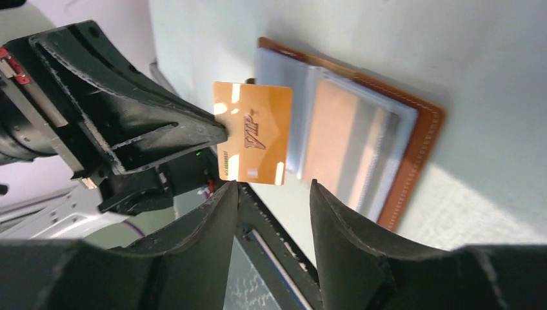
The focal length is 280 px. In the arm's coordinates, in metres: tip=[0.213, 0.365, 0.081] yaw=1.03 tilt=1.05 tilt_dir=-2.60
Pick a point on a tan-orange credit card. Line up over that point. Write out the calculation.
Tan-orange credit card: at (253, 106)
Where the gripper would land: (349, 158)
Gap right in the picture ≈ -0.060 m
Gap up in the picture ≈ 0.024 m
Picture right, in the arm's axes = (cos(yaw), sin(yaw)) = (cos(1.03), sin(1.03)) = (0.515, 0.857)
Picture up, in the arm's axes = (-sin(yaw), cos(yaw)) = (-0.857, 0.515)
Move = gap right × picture right + gap up × picture up = -0.060 × (0.515, 0.857) + 0.024 × (-0.857, 0.515) = (-0.051, -0.039) m
New position = tip + move = (0.213, 0.365) + (-0.051, -0.039) = (0.162, 0.326) m
Length of the move = √((-0.051)² + (-0.039)²) = 0.064 m
Already lined up (within 0.02 m)? 0.064 ≥ 0.02, so no
